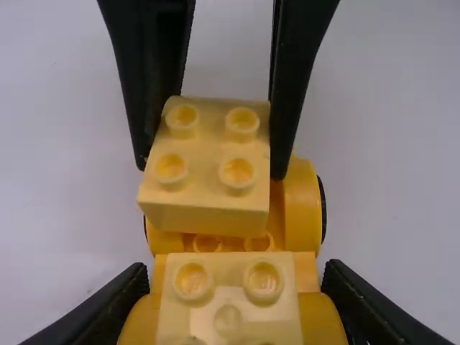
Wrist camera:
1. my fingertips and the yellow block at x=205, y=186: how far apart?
4.3 cm
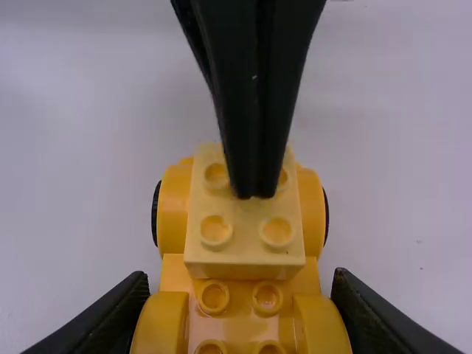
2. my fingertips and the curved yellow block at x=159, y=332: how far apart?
3.1 cm
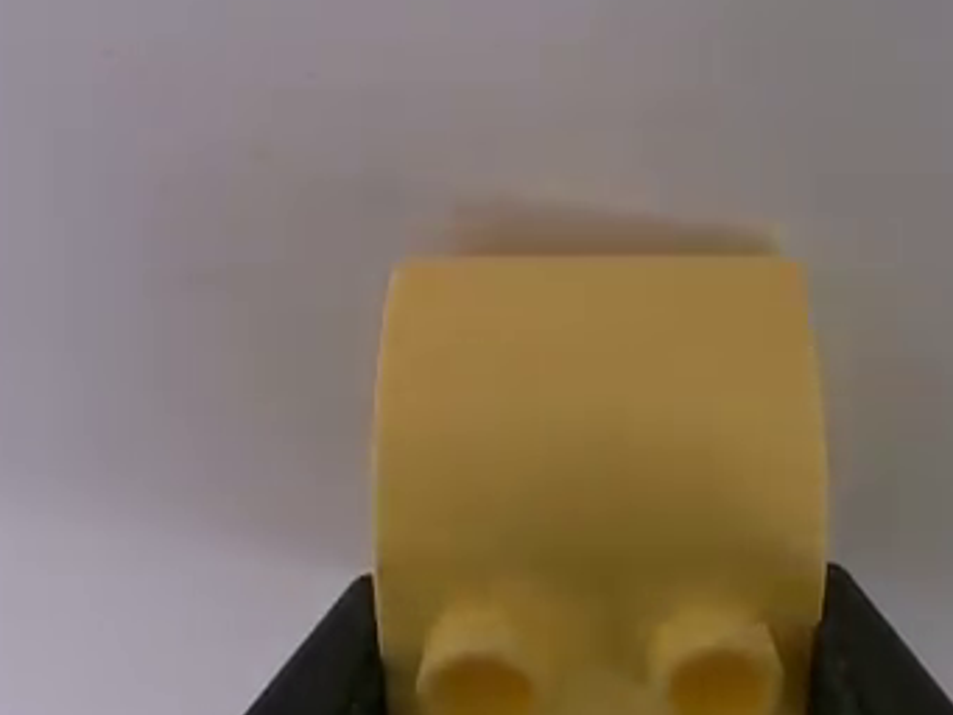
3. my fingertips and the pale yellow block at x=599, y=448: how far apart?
2.8 cm
